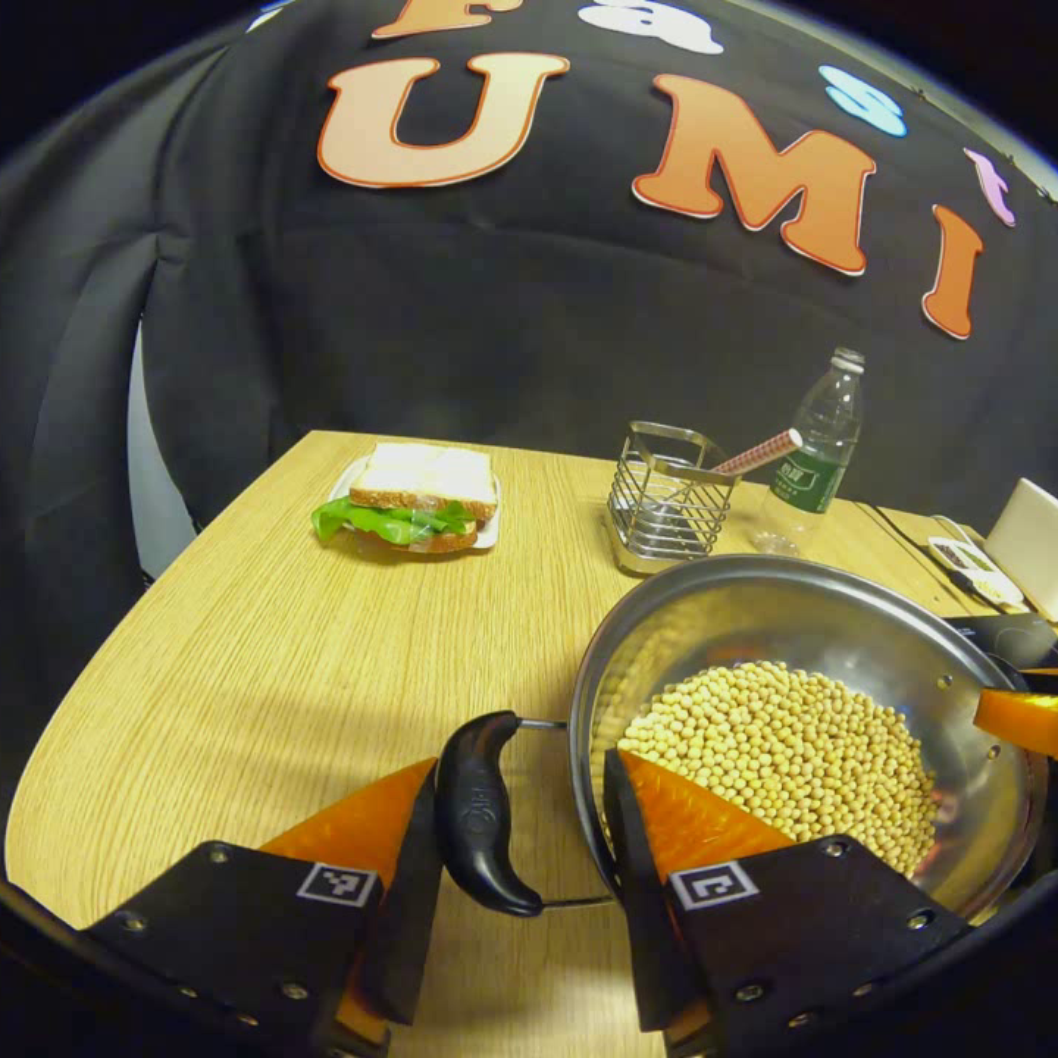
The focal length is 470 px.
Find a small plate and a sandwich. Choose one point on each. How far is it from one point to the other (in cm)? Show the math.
Small plate: pixel (490, 531), depth ~ 36.9 cm
Sandwich: pixel (423, 497), depth ~ 32.9 cm
Offset across the image ~ 5.2 cm
Depth offset = 36.9 - 32.9 = 4.0 cm
Total distance = sqrt(offset across the image**2 + depth offset**2) = sqrt(5.2**2 + 4.0**2) = 6.6 cm
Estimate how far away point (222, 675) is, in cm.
20.8
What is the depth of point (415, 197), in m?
0.435
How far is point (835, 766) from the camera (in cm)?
18.3
